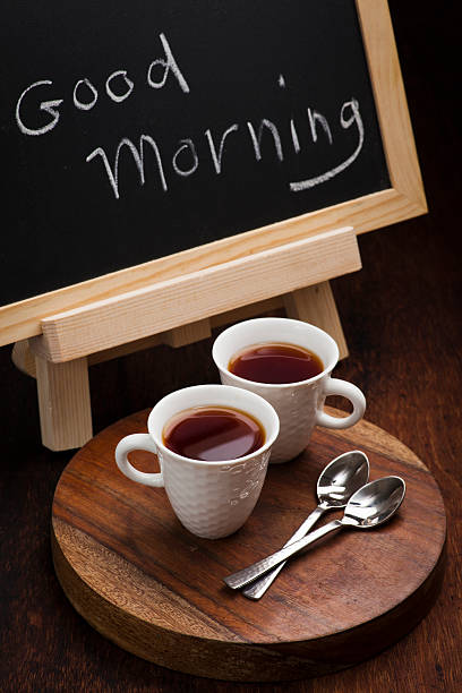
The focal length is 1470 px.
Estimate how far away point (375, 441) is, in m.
0.93
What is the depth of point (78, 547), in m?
0.85
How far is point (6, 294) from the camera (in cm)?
91.4
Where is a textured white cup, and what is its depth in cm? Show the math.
Location: (197, 478)
Edges: (184, 388), (225, 536)
Apparent size = sqrt((225 - 184)^2 + (536 - 388)^2) = 154 px
Physical size ≈ 8.6 cm
Distance from the camera = focal length * physical size / apparent size = 1470 * 8.6 / 154 = 82.1 cm
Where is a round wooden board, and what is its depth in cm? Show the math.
Location: (188, 570)
Edges: (56, 559), (443, 570)
Apparent size = sqrt((443 - 56)^2 + (570 - 559)^2) = 387 px
Physical size ≈ 21.8 cm
Distance from the camera = focal length * physical size / apparent size = 1470 * 21.8 / 387 = 82.8 cm
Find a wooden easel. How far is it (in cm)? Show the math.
Location: (179, 319)
Edges: (36, 381), (356, 248)
Apparent size = sqrt((356 - 36)^2 + (381 - 248)^2) = 347 px
Physical size ≈ 22.9 cm
Distance from the camera = focal length * physical size / apparent size = 1470 * 22.9 / 347 = 97.0 cm
